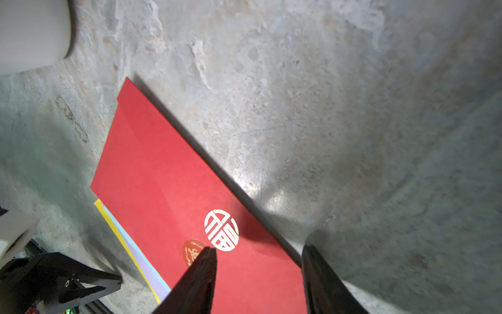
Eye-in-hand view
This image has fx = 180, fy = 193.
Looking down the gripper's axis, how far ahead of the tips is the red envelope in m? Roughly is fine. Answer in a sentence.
In the gripper's forward direction, the gap from the tips to the red envelope measures 0.04 m.
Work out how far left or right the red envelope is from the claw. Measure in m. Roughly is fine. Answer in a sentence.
In the left-right direction, the red envelope is displaced from the claw by 0.07 m to the left.
